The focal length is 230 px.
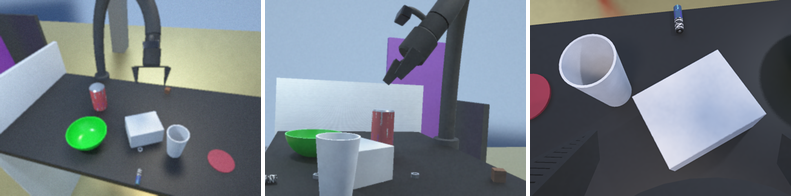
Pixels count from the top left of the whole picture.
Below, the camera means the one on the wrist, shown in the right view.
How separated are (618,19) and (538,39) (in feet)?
0.518

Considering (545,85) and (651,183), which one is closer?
(651,183)

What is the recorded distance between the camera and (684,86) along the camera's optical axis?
0.913 feet

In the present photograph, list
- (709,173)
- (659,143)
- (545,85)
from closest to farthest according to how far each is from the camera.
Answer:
1. (659,143)
2. (709,173)
3. (545,85)

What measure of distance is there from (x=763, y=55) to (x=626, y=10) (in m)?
1.445

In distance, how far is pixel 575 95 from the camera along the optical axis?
377 mm

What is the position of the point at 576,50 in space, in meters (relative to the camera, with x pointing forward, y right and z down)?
(0.290, -0.108, -0.061)

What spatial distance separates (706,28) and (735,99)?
17.0cm

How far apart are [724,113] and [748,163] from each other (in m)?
0.093

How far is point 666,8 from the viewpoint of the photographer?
157.1 cm

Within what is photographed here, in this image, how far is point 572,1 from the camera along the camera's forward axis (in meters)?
1.723

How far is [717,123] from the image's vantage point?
0.257 metres

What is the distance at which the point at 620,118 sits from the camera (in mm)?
352

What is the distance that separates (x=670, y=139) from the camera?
0.259 metres

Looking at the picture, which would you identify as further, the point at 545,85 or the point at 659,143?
the point at 545,85

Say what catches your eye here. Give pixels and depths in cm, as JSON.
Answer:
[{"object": "cup", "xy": [593, 66], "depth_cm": 32.7}, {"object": "battery", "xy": [678, 19], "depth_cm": 38.0}, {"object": "box", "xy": [697, 110], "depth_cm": 26.6}]

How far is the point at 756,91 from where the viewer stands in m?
0.334

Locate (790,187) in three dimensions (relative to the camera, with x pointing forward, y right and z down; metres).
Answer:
(0.286, 0.166, 0.113)
